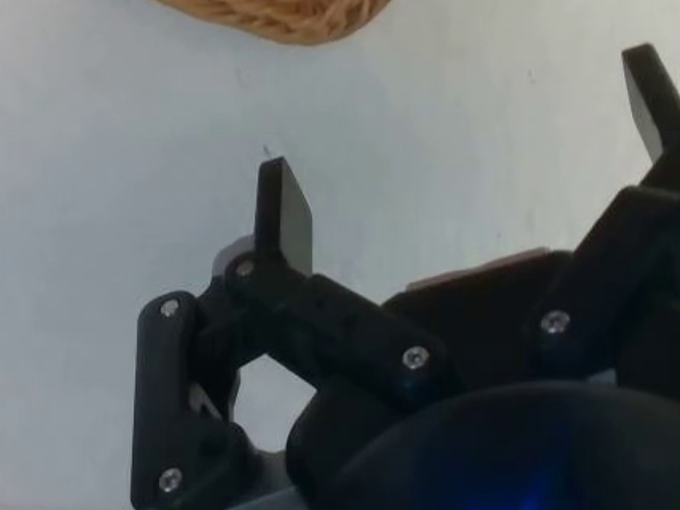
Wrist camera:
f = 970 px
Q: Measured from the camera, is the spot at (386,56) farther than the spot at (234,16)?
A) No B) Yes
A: B
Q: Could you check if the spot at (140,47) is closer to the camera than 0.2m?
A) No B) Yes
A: A
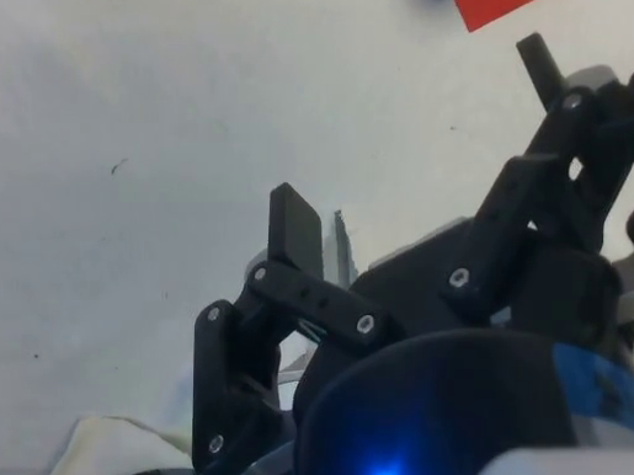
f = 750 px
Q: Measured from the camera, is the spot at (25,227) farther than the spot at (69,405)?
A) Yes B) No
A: B
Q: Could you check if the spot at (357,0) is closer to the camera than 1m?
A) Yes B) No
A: A
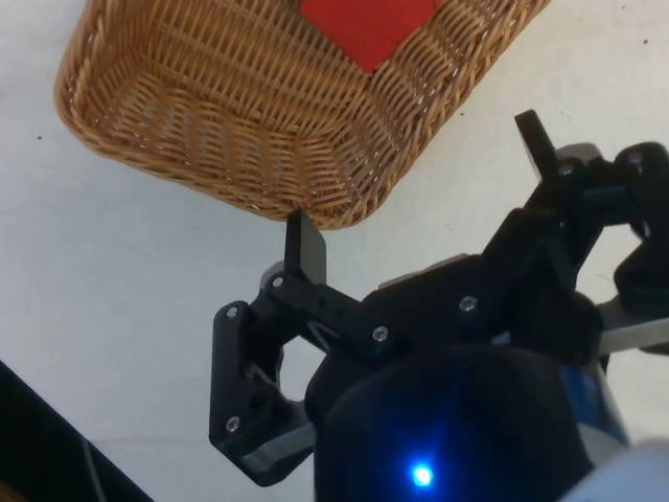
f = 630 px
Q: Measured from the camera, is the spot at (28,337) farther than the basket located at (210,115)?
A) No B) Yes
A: B
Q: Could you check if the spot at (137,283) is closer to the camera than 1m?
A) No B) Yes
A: B
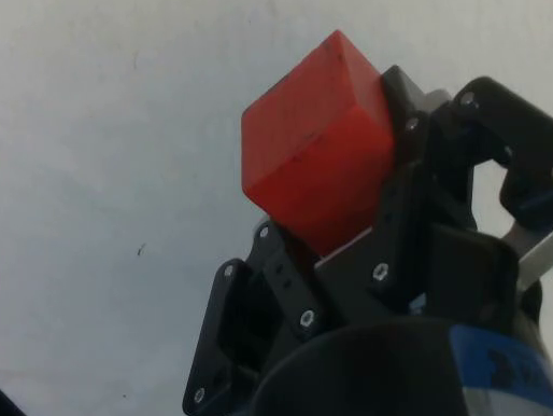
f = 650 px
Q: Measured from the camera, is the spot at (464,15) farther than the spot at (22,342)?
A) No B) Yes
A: A
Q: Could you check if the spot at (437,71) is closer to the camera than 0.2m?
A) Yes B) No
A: B
